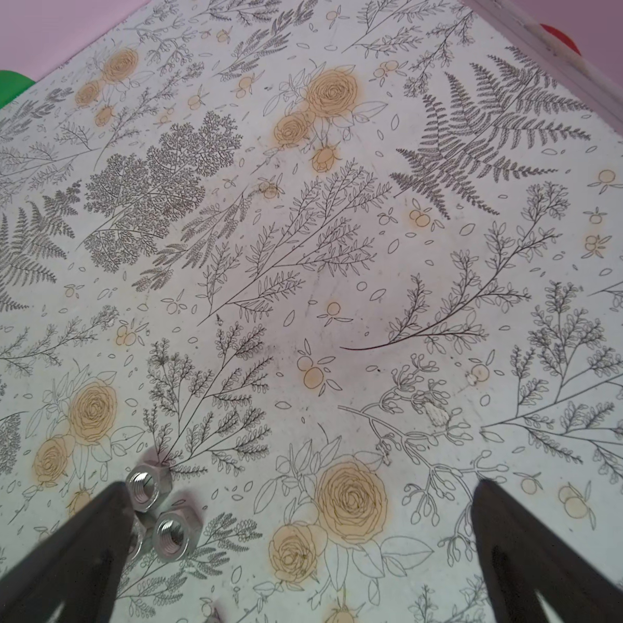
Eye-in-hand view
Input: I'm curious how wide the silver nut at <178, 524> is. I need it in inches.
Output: Somewhere near 1.0 in.
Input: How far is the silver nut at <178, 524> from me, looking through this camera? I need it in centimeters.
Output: Roughly 20.7 cm.
